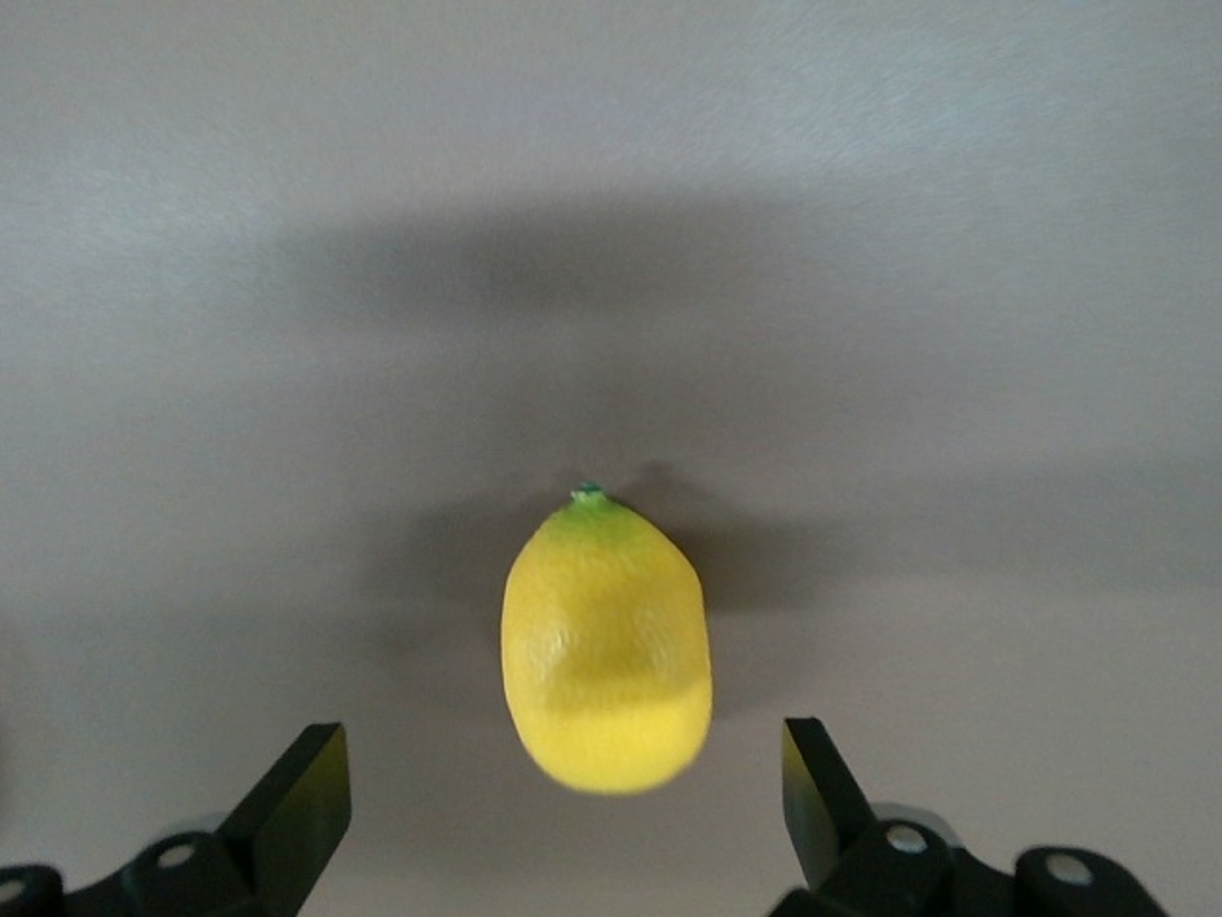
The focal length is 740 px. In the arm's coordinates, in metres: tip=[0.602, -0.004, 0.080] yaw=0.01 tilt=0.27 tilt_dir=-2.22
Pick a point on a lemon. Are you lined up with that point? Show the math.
Lemon: pixel (606, 646)
Going straight down, the gripper lands at: (592, 652)
Error right in the image ≈ 0.003 m
Error up in the image ≈ 0.001 m
Image right, in the arm's axes = (cos(yaw), sin(yaw)) = (cos(0.01), sin(0.01)) = (1.000, 0.010)
Image up, in the arm's axes = (-sin(yaw), cos(yaw)) = (-0.010, 1.000)
Move = error right · image right + error up · image up = 0.003 · (1.000, 0.010) + 0.001 · (-0.010, 1.000) = (0.003, 0.001) m
Target = tip + move = (0.602, -0.004) + (0.003, 0.001) = (0.605, -0.003) m
Length of the move = √(0.003² + 0.001²) = 0.003 m
Lined up (within 0.02 m)? 0.003 < 0.02, so yes
